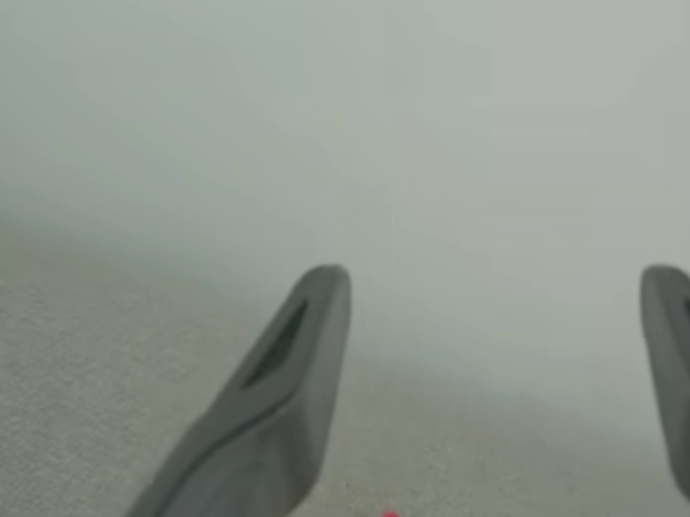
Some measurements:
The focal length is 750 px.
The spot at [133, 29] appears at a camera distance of 61.4 centimeters.
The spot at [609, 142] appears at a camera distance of 49.5 centimeters.
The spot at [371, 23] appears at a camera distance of 53.2 centimeters.
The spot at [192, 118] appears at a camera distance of 62.7 centimeters.
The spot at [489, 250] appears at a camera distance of 56.7 centimeters.
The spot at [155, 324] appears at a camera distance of 48.7 centimeters.
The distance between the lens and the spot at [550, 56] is 48.8 centimeters.
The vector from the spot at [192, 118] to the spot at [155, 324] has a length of 20.8 centimeters.
